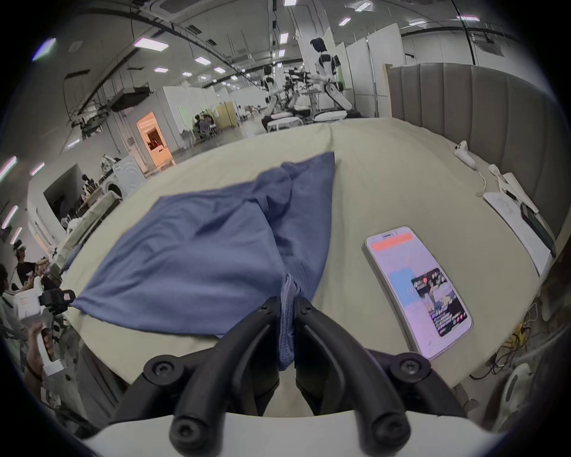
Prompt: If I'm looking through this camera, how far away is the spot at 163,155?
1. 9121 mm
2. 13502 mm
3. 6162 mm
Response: 3

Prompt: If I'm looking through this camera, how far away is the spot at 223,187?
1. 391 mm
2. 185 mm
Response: 1

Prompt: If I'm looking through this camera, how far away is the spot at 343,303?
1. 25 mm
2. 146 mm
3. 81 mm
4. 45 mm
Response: 2

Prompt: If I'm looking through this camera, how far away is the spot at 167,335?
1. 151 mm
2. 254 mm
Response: 1

